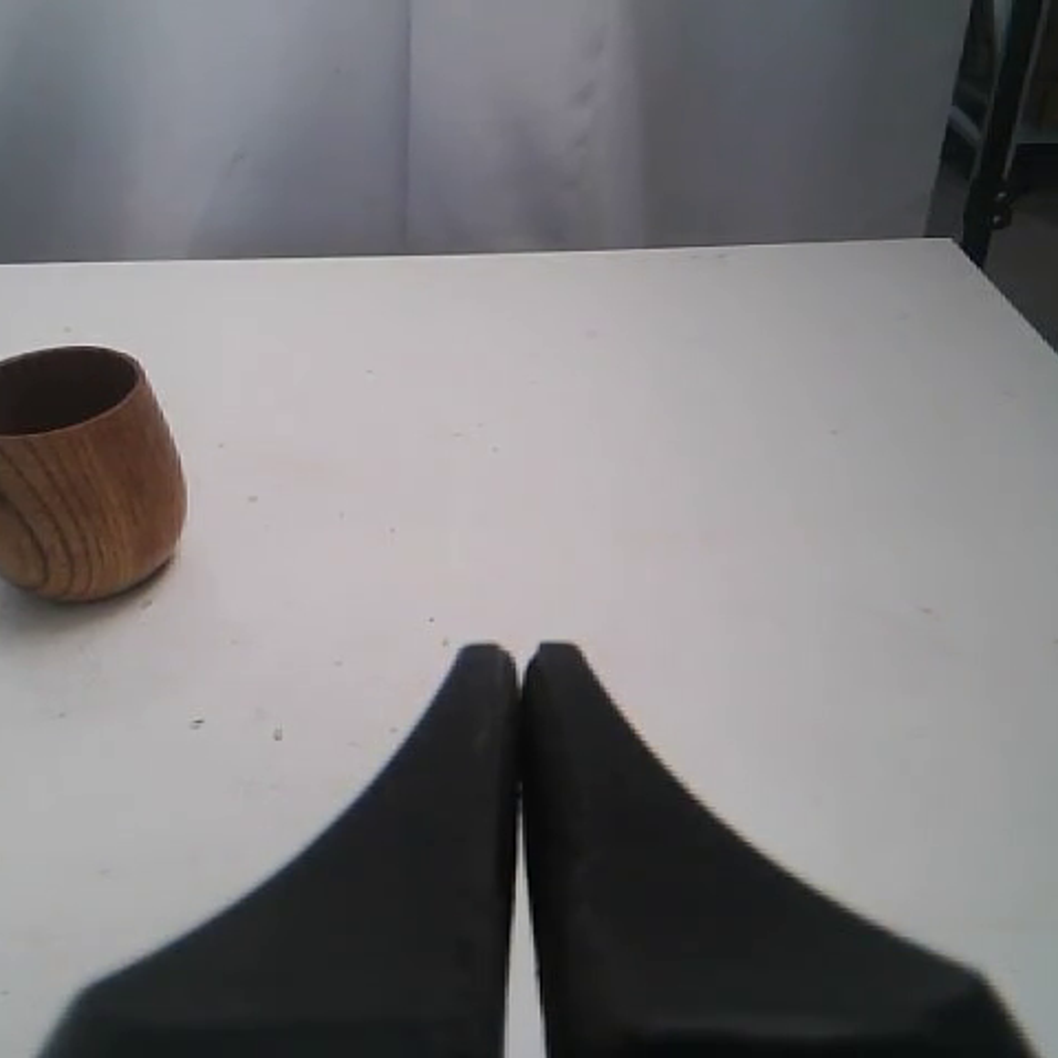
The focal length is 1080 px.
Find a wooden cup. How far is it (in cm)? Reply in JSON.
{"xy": [67, 472], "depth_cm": 38.0}
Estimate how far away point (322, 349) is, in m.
0.594
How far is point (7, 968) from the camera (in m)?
0.298
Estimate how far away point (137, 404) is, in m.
0.395
